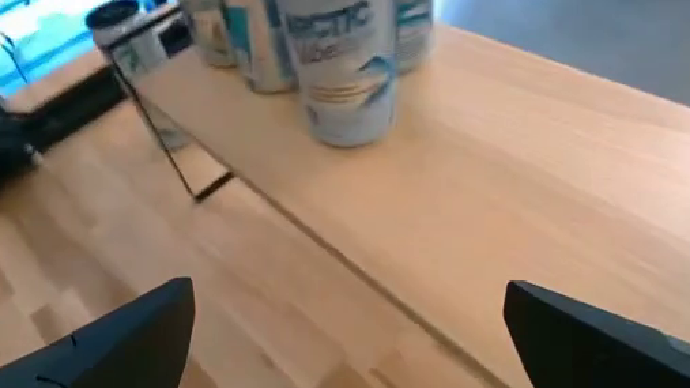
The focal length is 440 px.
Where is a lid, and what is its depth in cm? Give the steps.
Location: (117, 10)
Opposite edges: (87, 26), (137, 1)
Apparent span = sqrt((137 - 87)**2 + (26 - 1)**2) = 56 px
Physical span ~ 5.3 cm
Distance from the camera = focal length * physical span / apparent span = 440 * 5.3 / 56 = 41.6 cm
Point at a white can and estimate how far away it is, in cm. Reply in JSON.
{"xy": [335, 7], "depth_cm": 21.2}
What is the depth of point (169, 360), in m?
0.09
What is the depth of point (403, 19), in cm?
26.6
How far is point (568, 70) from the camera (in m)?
0.28
